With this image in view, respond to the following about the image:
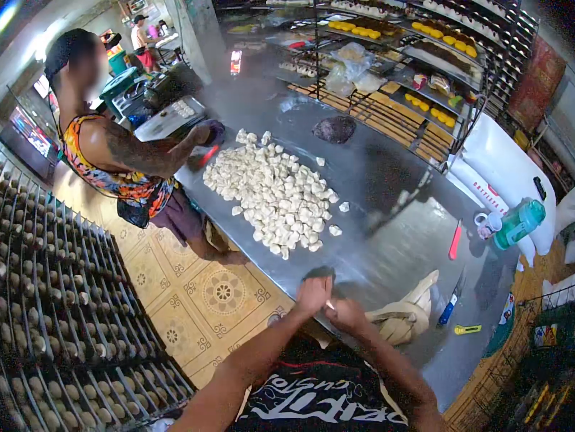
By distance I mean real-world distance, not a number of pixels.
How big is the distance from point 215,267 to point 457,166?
1608mm

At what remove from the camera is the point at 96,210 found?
180.0 centimetres

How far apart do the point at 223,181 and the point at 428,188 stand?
0.84 metres

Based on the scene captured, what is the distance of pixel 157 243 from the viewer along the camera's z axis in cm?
163.5

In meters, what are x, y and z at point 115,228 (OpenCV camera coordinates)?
(-1.732, 0.127, 1.724)

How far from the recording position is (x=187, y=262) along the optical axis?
5.068 ft

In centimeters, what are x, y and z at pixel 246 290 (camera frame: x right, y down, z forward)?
(-27.9, 51.2, 144.3)

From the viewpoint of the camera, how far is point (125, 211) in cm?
74.3

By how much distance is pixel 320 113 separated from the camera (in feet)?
3.31

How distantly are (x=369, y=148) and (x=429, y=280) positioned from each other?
577mm

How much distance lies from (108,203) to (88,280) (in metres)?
1.29

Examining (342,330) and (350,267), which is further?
(350,267)

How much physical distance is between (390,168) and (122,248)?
2.15m

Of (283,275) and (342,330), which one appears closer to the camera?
(342,330)

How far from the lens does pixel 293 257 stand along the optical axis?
2.372ft

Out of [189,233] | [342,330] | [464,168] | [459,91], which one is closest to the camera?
[342,330]

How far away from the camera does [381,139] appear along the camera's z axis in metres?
0.88

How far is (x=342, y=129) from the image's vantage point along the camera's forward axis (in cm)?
88.3

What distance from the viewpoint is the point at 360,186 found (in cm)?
79.3

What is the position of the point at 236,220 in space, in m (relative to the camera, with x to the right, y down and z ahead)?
(-0.185, 0.015, 0.794)

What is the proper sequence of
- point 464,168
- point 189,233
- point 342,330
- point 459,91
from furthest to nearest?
point 189,233, point 464,168, point 459,91, point 342,330

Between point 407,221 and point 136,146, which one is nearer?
point 136,146

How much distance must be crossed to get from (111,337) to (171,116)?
1.31m
